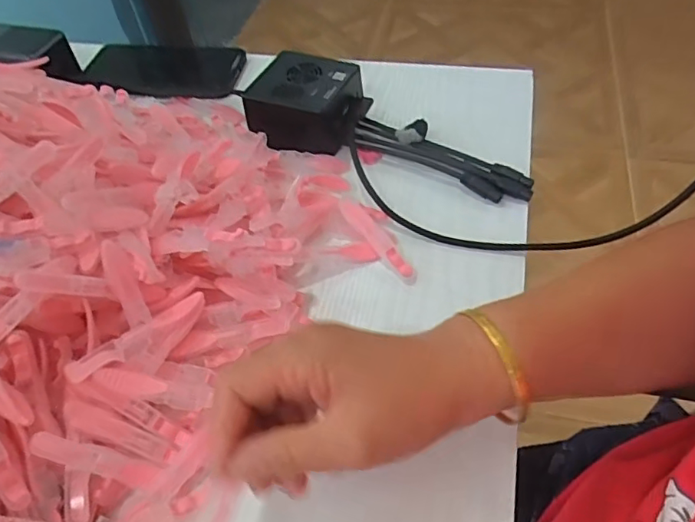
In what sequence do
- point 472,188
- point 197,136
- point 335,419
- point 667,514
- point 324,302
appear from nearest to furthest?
point 335,419, point 667,514, point 324,302, point 472,188, point 197,136

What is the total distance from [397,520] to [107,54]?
0.54 metres

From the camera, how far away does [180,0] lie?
5.412 ft

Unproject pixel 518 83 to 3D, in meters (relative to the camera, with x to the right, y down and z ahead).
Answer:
(0.165, -0.170, 0.531)

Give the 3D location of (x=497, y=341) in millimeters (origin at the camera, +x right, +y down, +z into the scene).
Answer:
(71, 38, 261)

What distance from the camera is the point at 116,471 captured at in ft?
0.92

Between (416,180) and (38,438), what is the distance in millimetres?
304

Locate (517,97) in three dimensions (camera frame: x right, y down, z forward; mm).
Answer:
(167, -160, 543)

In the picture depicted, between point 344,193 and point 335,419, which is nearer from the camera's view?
point 335,419

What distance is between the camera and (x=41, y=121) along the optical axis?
384 mm

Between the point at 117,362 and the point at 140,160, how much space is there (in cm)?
14.6

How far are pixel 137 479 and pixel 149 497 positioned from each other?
11mm

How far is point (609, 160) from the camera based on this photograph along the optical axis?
5.233 feet

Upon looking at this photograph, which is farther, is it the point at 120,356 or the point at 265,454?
the point at 120,356

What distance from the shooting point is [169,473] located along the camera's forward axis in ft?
0.95

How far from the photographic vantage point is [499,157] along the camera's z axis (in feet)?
1.94

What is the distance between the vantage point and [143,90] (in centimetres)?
52.3

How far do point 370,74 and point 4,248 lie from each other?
15.09 inches

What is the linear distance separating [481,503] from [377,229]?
18.8 centimetres

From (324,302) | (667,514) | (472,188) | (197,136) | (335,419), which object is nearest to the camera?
(335,419)

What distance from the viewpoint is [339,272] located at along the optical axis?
1.249 feet

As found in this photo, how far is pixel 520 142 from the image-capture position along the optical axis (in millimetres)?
570

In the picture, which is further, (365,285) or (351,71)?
(351,71)
